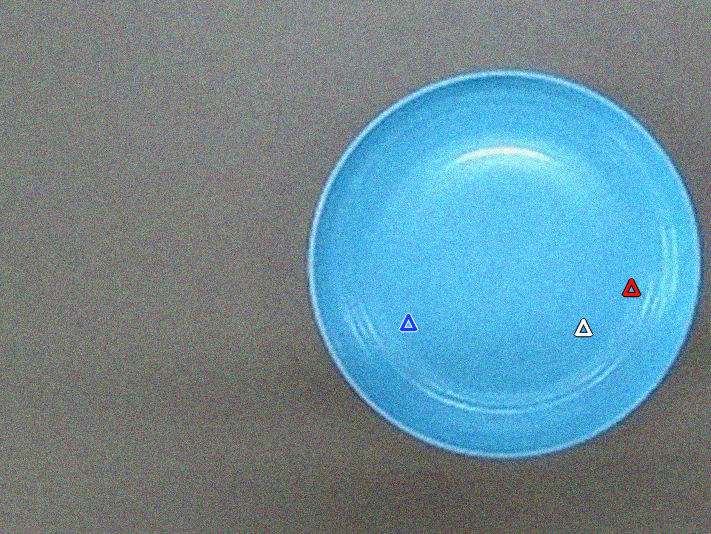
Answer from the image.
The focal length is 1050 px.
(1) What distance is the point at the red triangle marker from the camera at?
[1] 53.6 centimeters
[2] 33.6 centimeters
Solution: 1
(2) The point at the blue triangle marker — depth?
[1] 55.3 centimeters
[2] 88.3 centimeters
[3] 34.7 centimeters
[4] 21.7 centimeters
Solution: 1
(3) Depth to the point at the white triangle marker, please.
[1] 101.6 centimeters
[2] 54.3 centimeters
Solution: 2
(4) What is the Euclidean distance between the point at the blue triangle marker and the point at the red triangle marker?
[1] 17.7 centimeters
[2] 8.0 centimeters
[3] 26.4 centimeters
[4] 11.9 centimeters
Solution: 4
